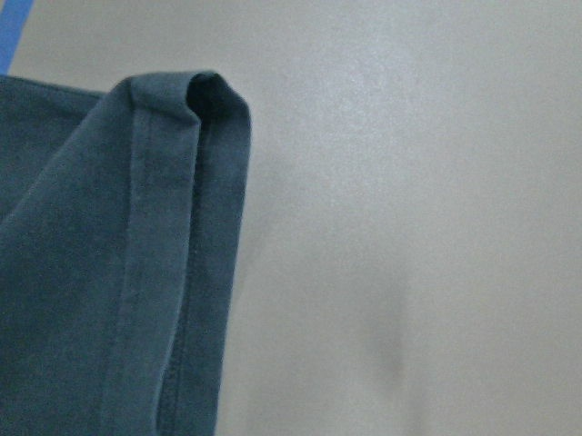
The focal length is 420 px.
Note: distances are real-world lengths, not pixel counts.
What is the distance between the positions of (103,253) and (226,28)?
0.111 metres

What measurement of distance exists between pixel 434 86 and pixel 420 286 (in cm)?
9.7

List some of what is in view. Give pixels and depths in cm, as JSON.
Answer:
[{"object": "stitched hem", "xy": [168, 228], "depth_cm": 16.1}]

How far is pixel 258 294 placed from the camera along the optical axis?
0.558 feet

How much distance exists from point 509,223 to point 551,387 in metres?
0.076

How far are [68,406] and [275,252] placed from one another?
0.300 feet

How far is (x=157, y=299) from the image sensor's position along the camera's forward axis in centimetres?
15.4

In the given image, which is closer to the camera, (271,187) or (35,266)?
(35,266)

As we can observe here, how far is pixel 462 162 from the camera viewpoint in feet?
0.656

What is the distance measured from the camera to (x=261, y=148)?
0.181 m

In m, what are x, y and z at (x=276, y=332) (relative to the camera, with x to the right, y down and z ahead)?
(-0.006, 0.047, 0.169)

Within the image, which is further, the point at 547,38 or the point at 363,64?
the point at 547,38

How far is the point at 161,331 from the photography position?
15.1 centimetres

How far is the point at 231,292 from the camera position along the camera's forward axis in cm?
16.4

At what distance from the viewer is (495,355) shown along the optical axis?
0.186m

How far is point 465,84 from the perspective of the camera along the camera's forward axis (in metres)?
0.208

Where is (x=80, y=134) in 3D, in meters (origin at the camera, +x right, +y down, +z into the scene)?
(-0.074, -0.029, 0.146)

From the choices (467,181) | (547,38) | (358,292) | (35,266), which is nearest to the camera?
(35,266)
